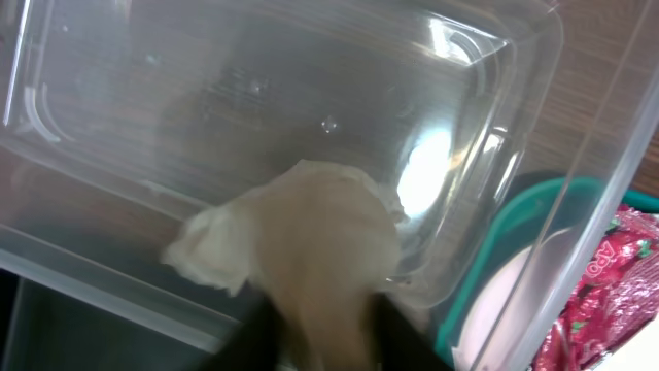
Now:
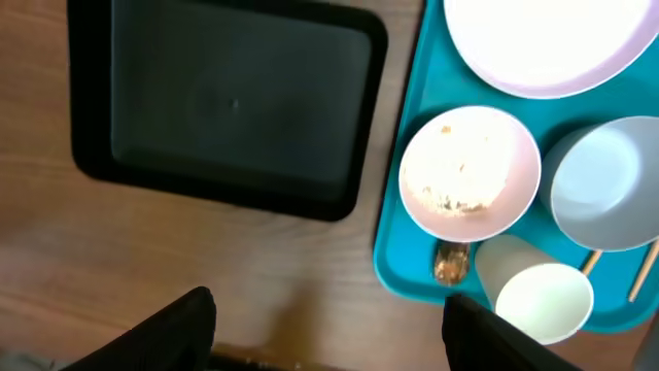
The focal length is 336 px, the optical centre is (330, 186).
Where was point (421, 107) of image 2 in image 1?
out of view
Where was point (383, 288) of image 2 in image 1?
out of view
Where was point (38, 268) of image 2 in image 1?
out of view
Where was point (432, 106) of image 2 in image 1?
out of view
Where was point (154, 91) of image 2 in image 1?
[64, 347]
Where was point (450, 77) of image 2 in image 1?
out of view
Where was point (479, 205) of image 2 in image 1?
out of view
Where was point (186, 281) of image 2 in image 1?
out of view
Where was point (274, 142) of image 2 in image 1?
out of view
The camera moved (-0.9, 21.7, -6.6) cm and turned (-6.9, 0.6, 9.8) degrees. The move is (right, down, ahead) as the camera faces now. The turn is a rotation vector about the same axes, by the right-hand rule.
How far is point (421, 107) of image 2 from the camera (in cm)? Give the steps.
Match in image 1: out of view, so can't triangulate
Estimated depth ≈ 31.8 cm
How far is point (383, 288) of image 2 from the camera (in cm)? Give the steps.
Match in image 1: out of view, so can't triangulate
Estimated depth ≈ 37.5 cm
